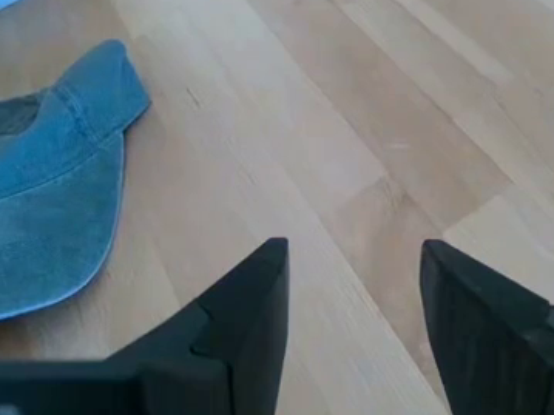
**gripper has to go right for the blue hat at pixel x=17, y=184? (yes/no)**
No

**Ignoring left-right and up-down, how far ahead of the fingers along the gripper's pointing direction is the blue hat at pixel x=17, y=184?**
20.1 cm

